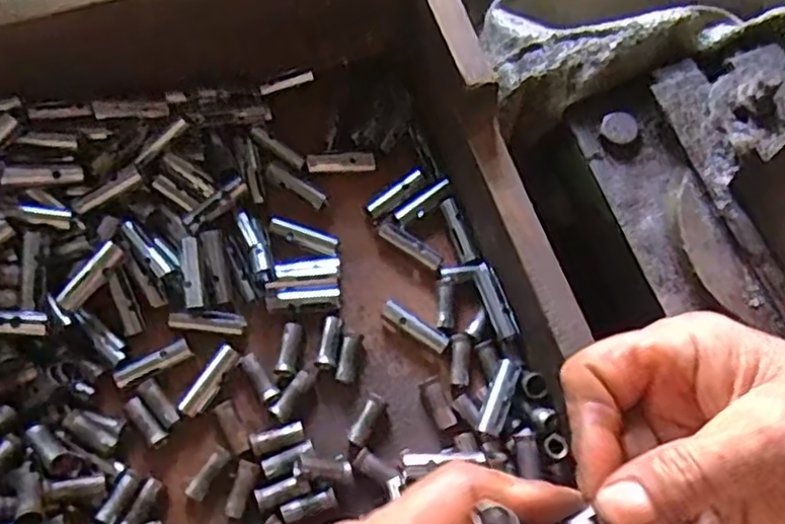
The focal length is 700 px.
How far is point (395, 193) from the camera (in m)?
0.370
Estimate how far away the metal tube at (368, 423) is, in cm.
33.6
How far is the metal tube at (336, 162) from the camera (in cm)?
38.1
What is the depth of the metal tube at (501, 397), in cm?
33.3
